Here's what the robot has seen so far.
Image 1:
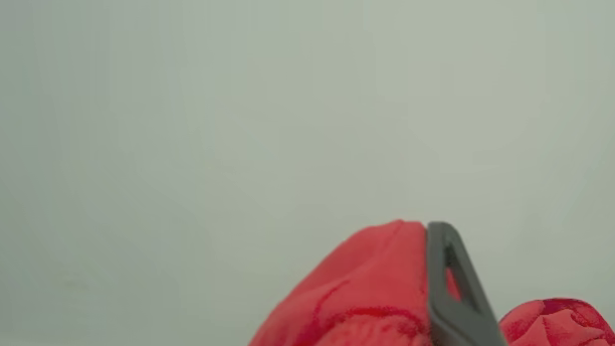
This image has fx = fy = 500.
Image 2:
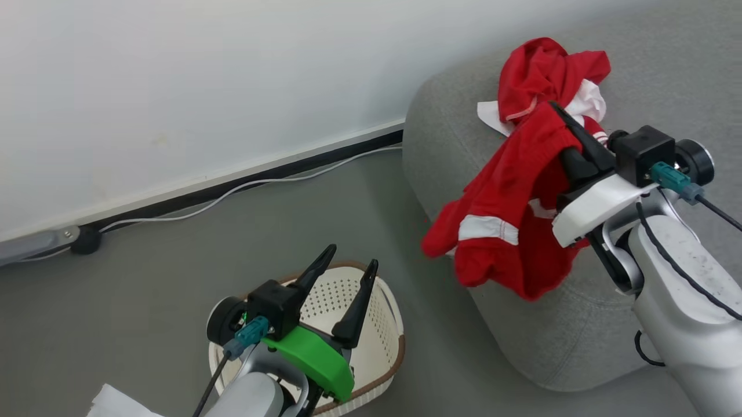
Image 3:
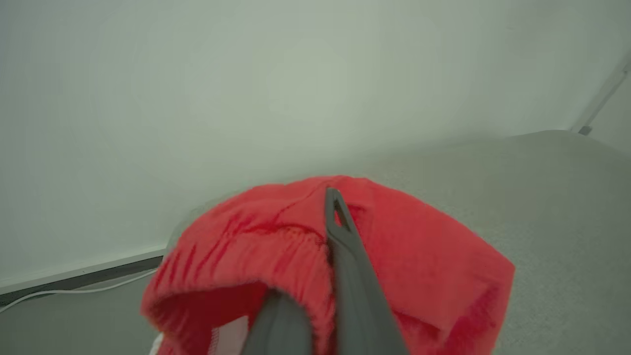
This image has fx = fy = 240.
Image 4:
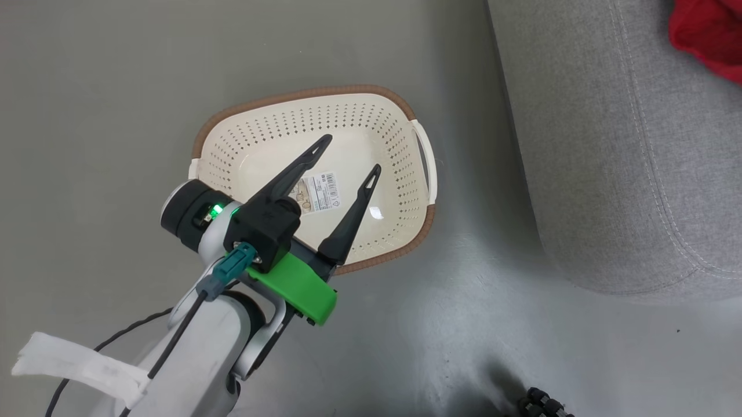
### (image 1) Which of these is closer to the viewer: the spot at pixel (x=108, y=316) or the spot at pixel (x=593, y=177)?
Going with the spot at pixel (x=593, y=177).

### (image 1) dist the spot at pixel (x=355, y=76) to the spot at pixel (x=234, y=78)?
Roughly 14.1 cm.

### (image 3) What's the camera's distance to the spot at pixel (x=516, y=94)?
Depth: 53.6 cm.

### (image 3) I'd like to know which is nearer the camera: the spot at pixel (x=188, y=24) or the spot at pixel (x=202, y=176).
The spot at pixel (x=188, y=24), it seems.

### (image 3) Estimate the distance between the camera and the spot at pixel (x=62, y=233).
I'd say 43.0 cm.

